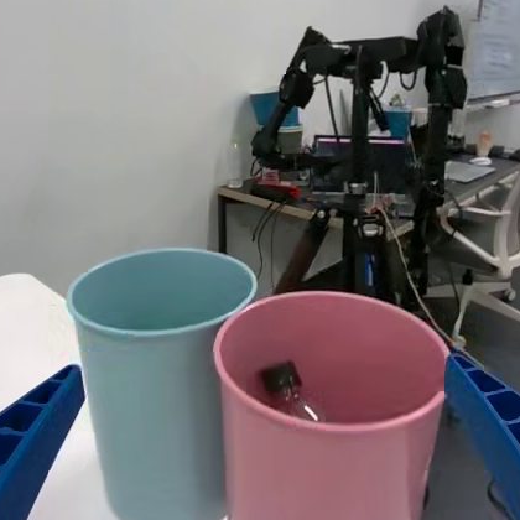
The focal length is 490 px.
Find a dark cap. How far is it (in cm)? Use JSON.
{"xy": [281, 377], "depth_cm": 41.2}
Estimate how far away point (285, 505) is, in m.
0.303
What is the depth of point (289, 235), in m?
2.436
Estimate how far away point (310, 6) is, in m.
2.158
